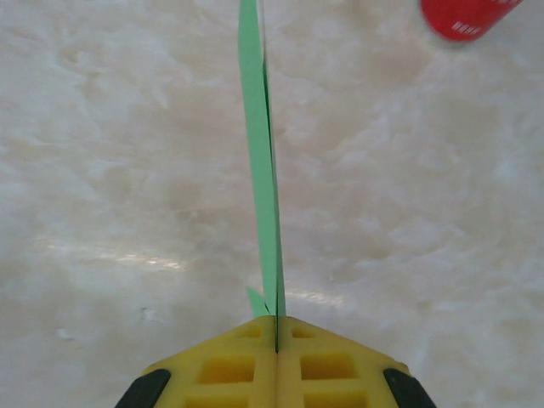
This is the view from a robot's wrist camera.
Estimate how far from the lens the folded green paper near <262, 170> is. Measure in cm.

24.2

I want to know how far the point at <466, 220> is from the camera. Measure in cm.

26.5

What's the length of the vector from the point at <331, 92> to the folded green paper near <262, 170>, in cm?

8.6

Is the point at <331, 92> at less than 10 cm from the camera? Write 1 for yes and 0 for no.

0

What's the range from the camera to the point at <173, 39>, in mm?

246

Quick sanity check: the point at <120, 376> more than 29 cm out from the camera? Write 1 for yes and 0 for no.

0

